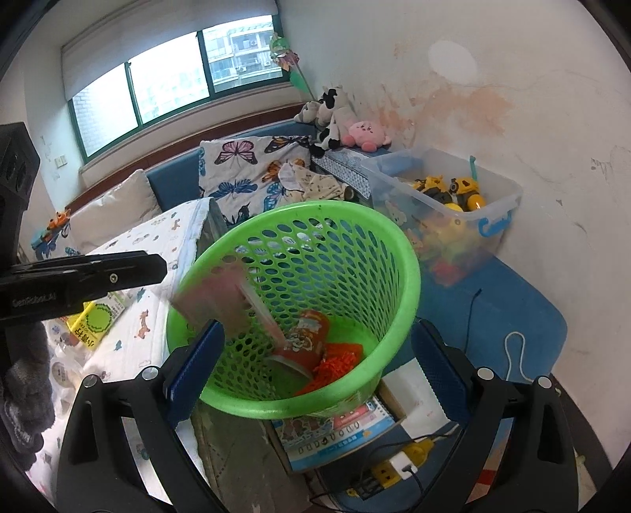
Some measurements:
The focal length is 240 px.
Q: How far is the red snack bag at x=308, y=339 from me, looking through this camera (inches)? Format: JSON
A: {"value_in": 14.3}
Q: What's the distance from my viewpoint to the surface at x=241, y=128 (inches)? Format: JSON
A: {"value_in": 53.2}
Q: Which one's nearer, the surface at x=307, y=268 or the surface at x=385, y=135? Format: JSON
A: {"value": "surface at x=307, y=268"}
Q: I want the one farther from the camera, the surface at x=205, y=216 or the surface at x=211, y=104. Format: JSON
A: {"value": "surface at x=211, y=104"}
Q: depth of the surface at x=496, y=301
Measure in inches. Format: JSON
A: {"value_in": 19.6}
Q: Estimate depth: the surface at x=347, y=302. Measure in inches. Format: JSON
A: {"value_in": 16.0}
